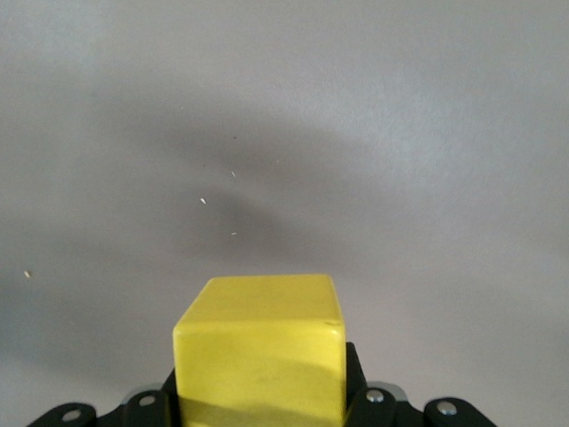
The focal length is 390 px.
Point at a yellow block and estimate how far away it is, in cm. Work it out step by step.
Position in the image: (259, 340)
Endpoints: (175, 370), (346, 365)
Size in pixels = sqrt((346 - 175)^2 + (370 - 365)^2) = 171 px
Real size: about 5.1 cm
Distance = focal length * real size / size in pixels = 390 * 5.1 / 171 = 11.6 cm
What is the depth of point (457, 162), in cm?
28.8
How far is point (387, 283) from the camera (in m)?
0.311
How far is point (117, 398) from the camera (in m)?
0.349
